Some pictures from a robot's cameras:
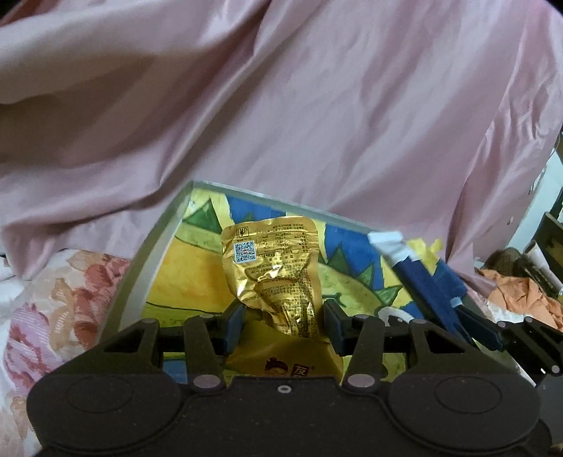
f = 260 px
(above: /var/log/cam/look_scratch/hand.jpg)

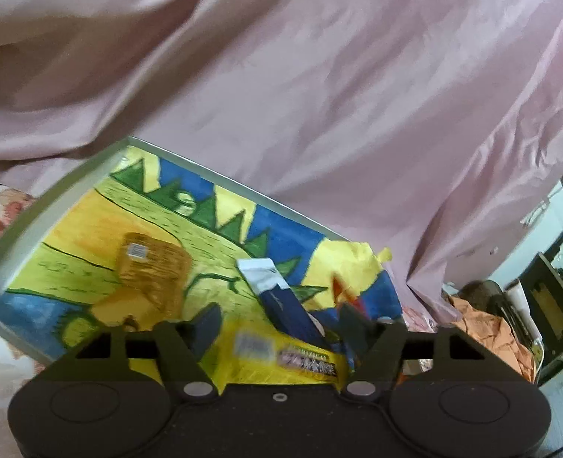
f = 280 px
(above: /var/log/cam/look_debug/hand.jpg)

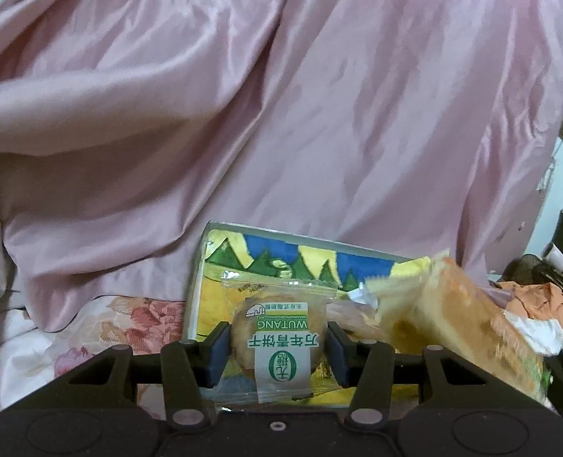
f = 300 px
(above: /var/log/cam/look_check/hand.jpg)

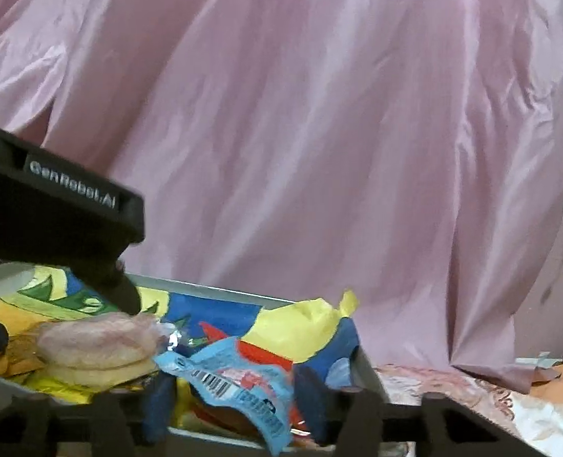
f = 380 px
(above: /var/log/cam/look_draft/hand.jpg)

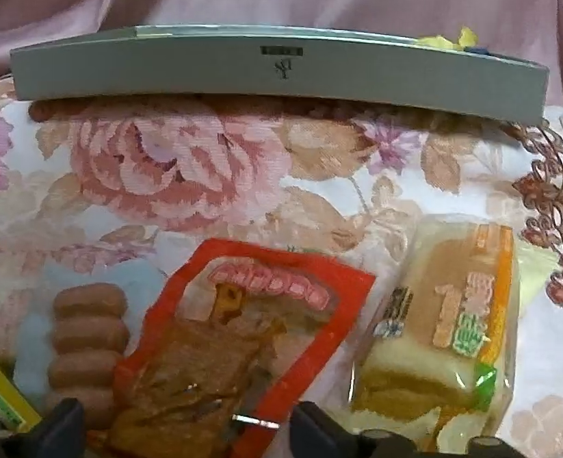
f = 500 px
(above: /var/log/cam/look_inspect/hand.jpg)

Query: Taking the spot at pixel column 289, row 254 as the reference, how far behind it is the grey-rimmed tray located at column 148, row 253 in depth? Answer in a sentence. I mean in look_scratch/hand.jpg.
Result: How much farther the grey-rimmed tray located at column 148, row 253 is than the spot at pixel column 289, row 254 from the camera: 2.5 centimetres.
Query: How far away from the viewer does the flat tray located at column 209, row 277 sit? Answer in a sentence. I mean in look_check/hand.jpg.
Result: The range from the camera to the flat tray located at column 209, row 277 is 31.0 centimetres.
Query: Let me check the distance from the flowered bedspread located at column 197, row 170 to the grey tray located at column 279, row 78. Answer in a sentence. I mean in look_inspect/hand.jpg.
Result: The actual distance between the flowered bedspread located at column 197, row 170 and the grey tray located at column 279, row 78 is close to 8.0 centimetres.
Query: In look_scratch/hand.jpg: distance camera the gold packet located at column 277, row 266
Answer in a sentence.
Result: Along the camera's viewing axis, the gold packet located at column 277, row 266 is 14.7 centimetres out.
